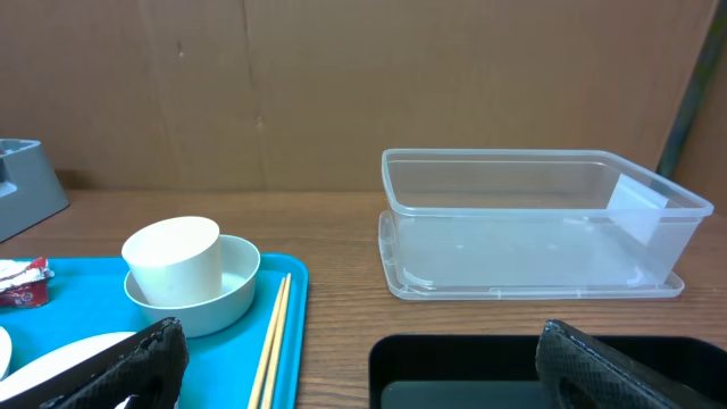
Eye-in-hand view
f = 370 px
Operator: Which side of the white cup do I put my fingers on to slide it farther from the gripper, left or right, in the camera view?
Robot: right
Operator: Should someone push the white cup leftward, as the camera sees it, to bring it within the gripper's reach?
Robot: no
